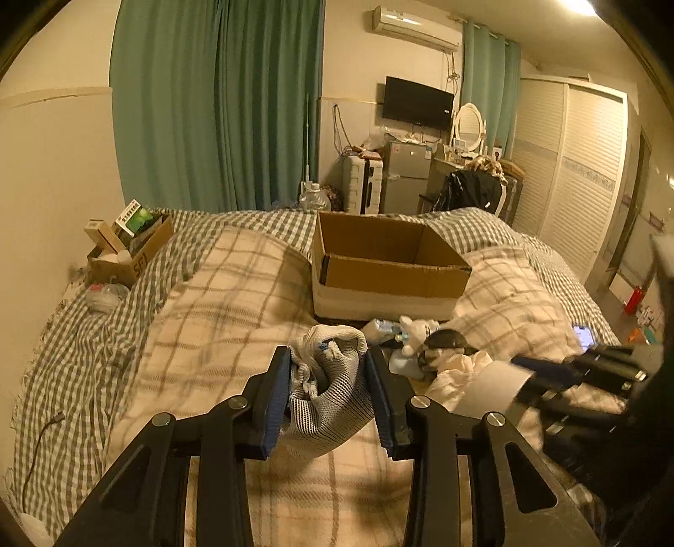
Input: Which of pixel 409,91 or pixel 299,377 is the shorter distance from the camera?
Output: Pixel 299,377
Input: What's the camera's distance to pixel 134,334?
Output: 35.2 cm
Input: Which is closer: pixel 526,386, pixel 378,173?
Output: Pixel 526,386
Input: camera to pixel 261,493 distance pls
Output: 12.8 cm
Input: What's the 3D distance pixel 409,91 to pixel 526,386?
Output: 259.7 cm
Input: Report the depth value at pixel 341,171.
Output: 229.2 cm
